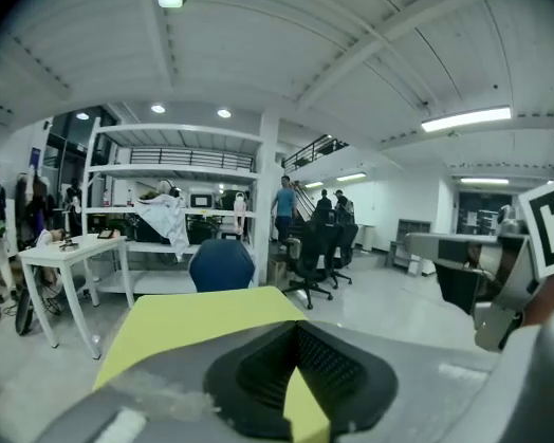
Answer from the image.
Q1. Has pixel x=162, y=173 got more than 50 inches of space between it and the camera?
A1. Yep

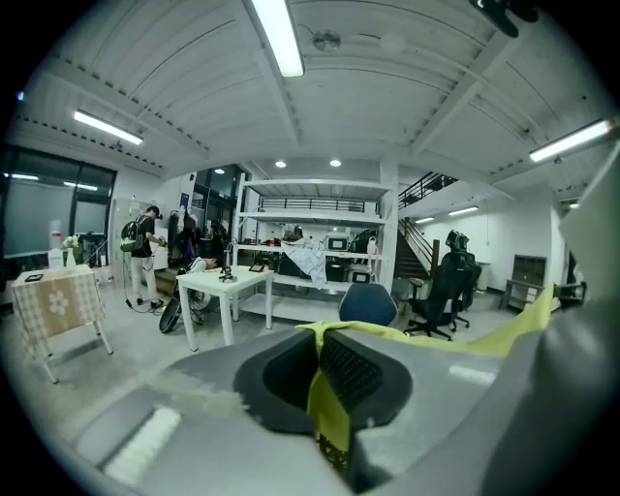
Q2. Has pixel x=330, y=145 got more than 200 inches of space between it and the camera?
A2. Nope

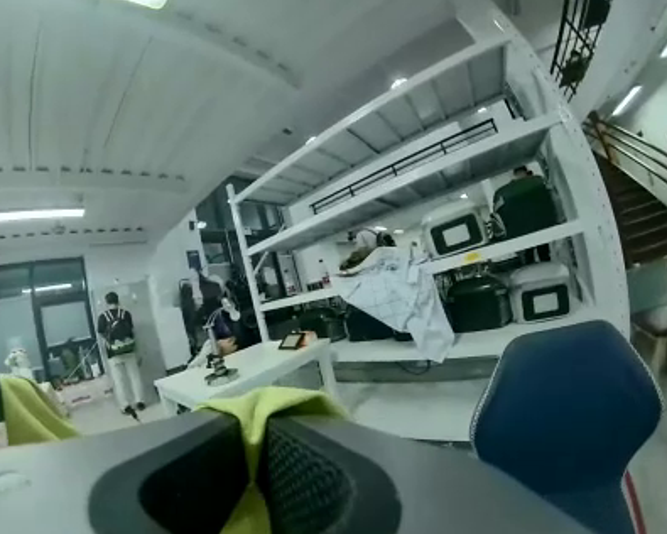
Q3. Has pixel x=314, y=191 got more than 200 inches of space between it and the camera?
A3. Nope

